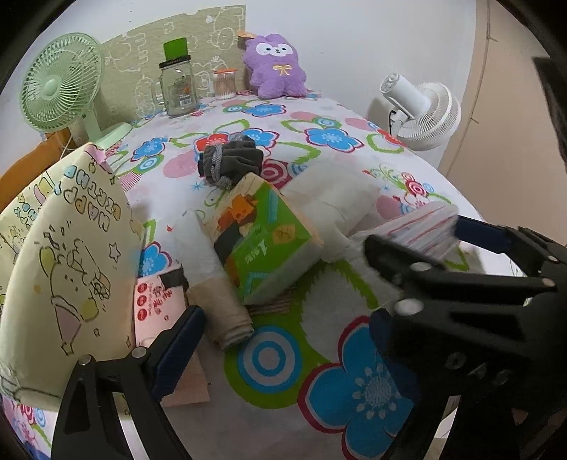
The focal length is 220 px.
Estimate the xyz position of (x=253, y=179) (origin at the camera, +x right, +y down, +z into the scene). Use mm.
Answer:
(-21, -45, 139)

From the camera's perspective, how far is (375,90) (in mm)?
603

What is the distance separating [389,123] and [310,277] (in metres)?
0.684

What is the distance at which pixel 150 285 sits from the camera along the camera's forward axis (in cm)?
13.2

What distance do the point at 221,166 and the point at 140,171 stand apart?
0.156 m

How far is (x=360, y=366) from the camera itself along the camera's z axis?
10.9 cm

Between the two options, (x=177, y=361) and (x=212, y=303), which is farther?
(x=212, y=303)

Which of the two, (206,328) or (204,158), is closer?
(206,328)

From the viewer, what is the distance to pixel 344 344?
11.8 centimetres

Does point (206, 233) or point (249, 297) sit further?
point (206, 233)

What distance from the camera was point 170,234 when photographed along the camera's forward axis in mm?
169

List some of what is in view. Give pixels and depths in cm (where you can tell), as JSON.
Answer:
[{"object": "white fan", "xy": [425, 110], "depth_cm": 48.9}, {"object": "glass jar", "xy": [177, 85]}, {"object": "green fan", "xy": [60, 81]}, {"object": "white pillow-like pack", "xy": [340, 205], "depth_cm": 14.5}, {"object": "purple plush toy", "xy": [275, 67], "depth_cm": 37.4}, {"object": "small cotton-swab container", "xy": [225, 83], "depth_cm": 40.6}]

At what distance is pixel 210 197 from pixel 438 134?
67.4 centimetres

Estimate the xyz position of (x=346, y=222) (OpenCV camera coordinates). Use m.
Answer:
(0.041, -0.017, 0.142)

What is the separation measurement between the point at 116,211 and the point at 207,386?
0.129 m

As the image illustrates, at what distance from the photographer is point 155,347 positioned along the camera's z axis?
0.072 meters

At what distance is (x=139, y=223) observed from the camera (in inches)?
6.22

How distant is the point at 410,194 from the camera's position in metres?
0.204
